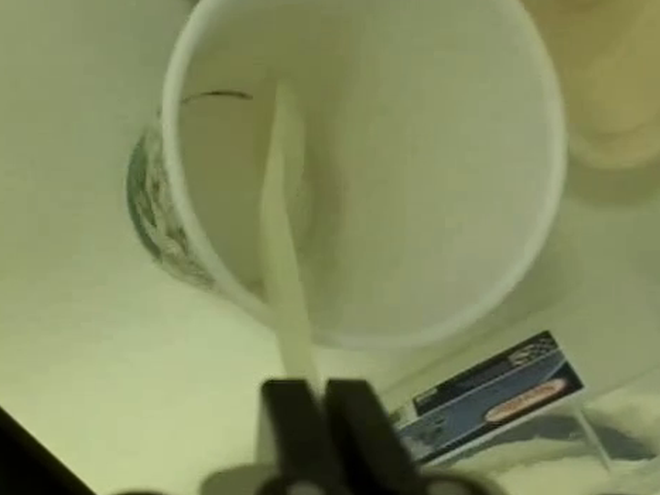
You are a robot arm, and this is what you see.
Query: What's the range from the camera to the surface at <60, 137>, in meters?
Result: The surface at <60, 137> sits about 0.320 m away.
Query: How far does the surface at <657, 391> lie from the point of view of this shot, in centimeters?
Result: Looks like 42.0 cm.
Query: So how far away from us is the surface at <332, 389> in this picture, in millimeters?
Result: The depth is 165 mm.
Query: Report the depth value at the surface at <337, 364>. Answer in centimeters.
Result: Looks like 38.6 cm.
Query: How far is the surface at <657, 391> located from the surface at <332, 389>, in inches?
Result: Somewhere around 11.2 in.
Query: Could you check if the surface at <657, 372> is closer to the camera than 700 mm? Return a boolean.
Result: True
